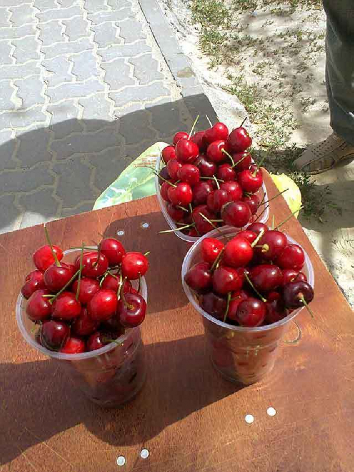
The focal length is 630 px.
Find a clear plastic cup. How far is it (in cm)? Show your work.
Position in the image: (240, 340)
Opposite edges: (211, 231), (257, 380)
Size in the image = sqrt((257 - 211)^2 + (380 - 231)^2) = 156 px
Actual size ≈ 13.0 cm
Depth = focal length * actual size / size in the image = 630 * 13.0 / 156 = 52.5 cm
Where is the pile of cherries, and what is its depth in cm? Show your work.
Position in the image: (250, 277)
Opposite edges: (184, 278), (306, 278)
Size in the image = 306 - 184 = 122 px
Actual size ≈ 9.4 cm
Depth = focal length * actual size / size in the image = 630 * 9.4 / 122 = 48.5 cm
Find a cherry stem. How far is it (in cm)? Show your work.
Position in the image: (80, 273)
Opposite edges: (77, 300), (82, 242)
Size in the image = sqrt((82 - 77)^2 + (300 - 242)^2) = 58 px
Actual size ≈ 4.4 cm
Depth = focal length * actual size / size in the image = 630 * 4.4 / 58 = 47.8 cm
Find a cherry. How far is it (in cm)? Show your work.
Position in the image: (131, 310)
Opposite edges: (126, 327), (136, 293)
Size in the image = sqrt((136 - 126)^2 + (327 - 293)^2) = 35 px
Actual size ≈ 2.7 cm
Depth = focal length * actual size / size in the image = 630 * 2.7 / 35 = 48.6 cm
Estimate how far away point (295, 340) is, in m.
0.601
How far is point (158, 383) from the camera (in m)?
0.579
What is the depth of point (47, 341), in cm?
48.0
